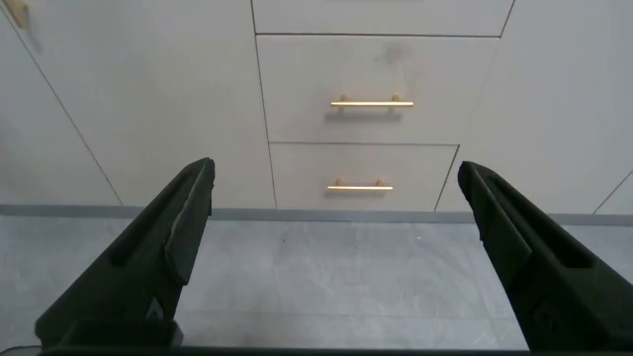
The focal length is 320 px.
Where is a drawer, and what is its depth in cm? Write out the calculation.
Position in the image: (411, 167)
Opposite edges: (273, 176), (445, 178)
Size in the image = √((445 - 273)² + (178 - 176)²) = 172 px
Real size ≈ 44.0 cm
Depth = focal length · real size / size in the image = 320 · 44.0 / 172 = 81.9 cm
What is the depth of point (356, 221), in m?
0.932
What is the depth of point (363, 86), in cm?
63.8
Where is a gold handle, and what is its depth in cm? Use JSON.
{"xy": [397, 103], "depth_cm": 65.2}
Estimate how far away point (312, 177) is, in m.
0.816
